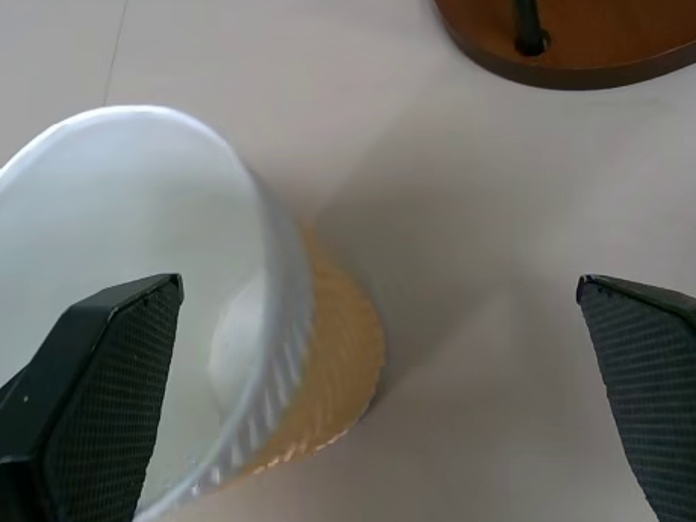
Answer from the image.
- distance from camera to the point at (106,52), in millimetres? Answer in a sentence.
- It's 261 mm away.
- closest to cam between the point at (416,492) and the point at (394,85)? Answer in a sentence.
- The point at (416,492) is the nearer one.
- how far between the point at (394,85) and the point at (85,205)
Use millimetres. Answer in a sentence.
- I'd say 112 mm.
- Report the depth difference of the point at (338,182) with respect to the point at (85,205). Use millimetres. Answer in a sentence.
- It's 69 mm deeper.
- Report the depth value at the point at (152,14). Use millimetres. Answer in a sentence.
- That's 257 mm.
